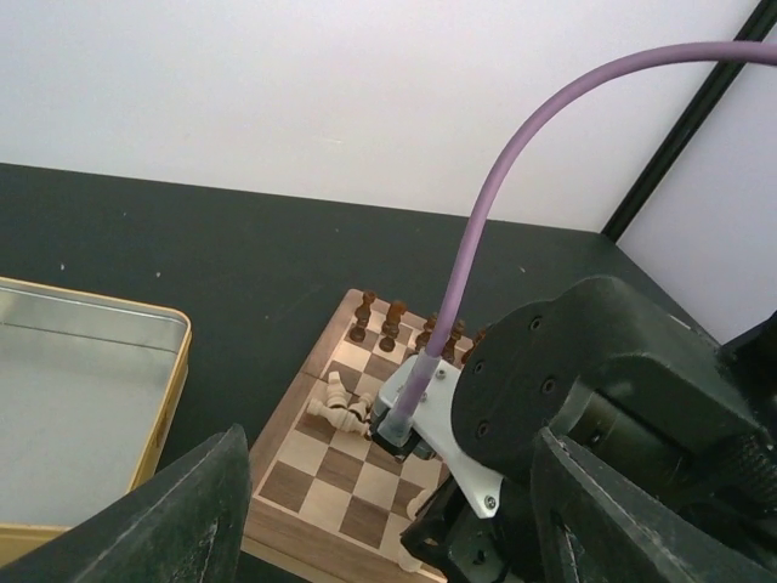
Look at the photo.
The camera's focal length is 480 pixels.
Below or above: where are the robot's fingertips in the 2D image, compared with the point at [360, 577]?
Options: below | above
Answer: above
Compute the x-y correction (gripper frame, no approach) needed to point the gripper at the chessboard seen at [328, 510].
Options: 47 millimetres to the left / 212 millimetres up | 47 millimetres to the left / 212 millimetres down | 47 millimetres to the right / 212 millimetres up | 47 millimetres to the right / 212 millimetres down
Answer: 47 millimetres to the left / 212 millimetres down
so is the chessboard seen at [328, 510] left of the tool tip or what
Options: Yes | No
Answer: Yes
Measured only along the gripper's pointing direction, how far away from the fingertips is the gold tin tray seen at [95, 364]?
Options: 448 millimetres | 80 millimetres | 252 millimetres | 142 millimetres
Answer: 252 millimetres
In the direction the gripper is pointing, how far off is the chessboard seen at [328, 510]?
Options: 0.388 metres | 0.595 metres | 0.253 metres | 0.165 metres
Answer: 0.165 metres
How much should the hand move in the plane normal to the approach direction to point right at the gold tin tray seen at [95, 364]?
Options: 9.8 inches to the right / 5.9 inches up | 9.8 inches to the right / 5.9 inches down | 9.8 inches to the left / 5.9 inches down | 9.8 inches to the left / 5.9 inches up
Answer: 9.8 inches to the left / 5.9 inches down
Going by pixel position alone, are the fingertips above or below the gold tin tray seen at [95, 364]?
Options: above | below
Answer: below
